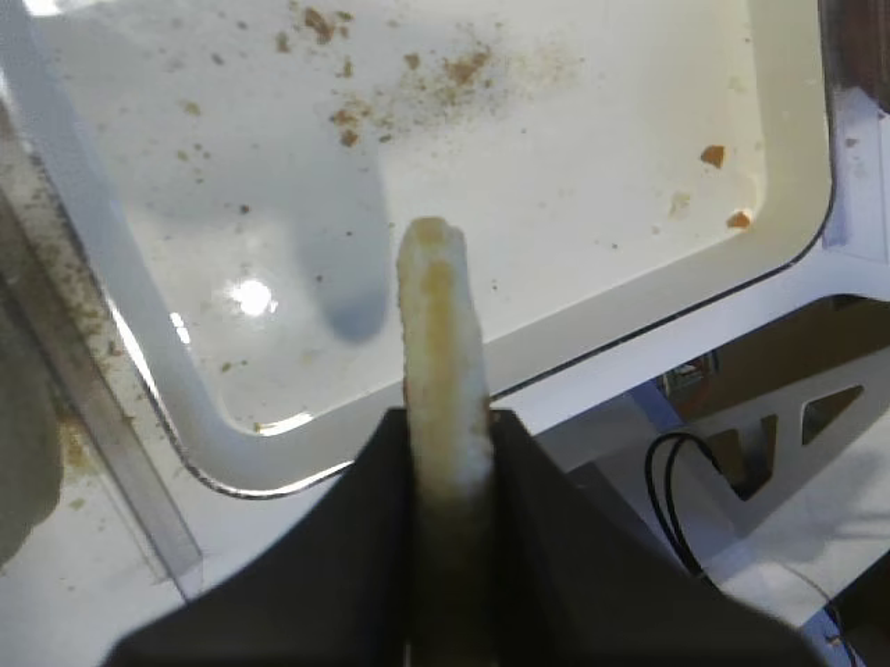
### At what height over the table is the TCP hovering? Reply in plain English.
I'd estimate 126 mm.

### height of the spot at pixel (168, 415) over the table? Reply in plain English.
It's 26 mm up.

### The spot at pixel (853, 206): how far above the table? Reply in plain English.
It's 25 mm up.

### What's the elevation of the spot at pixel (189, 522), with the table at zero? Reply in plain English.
Its height is 0 mm.

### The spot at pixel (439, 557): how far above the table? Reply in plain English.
Its height is 151 mm.

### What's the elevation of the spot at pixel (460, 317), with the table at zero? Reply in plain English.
Its height is 135 mm.

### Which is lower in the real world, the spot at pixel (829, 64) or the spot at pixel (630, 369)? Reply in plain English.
The spot at pixel (630, 369) is lower.

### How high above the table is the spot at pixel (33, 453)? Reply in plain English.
It's 25 mm up.

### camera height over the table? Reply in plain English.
The camera is at 228 mm.

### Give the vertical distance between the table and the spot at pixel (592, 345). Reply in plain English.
It's 23 mm up.

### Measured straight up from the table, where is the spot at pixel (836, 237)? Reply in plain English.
It's 15 mm up.

